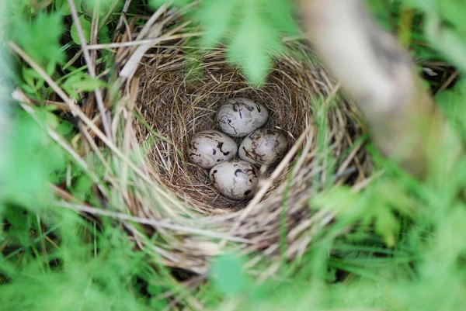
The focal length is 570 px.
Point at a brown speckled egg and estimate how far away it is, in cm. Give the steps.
Pixel: (235, 179)
Endpoints: (210, 172), (256, 185)
Size in pixels = √((256 − 210)² + (185 − 172)²) = 48 px
True size ≈ 2.0 cm
Distance from the camera = focal length × true size ÷ size in pixels = 570 × 2.0 ÷ 48 = 23.8 cm
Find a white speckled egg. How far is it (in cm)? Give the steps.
Pixel: (241, 116)
Endpoints: (217, 119), (268, 113)
Size in pixels = √((268 − 217)² + (119 − 113)²) = 51 px
True size ≈ 2.2 cm
Distance from the camera = focal length × true size ÷ size in pixels = 570 × 2.2 ÷ 51 = 24.6 cm
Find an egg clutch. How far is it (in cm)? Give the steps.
Pixel: (227, 149)
Endpoints: (218, 191), (258, 103)
Size in pixels = √((258 − 218)² + (191 − 103)²) = 97 px
True size ≈ 4.1 cm
Distance from the camera = focal length × true size ÷ size in pixels = 570 × 4.1 ÷ 97 = 24.1 cm
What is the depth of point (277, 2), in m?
0.15
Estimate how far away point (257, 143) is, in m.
0.24
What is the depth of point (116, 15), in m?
0.20
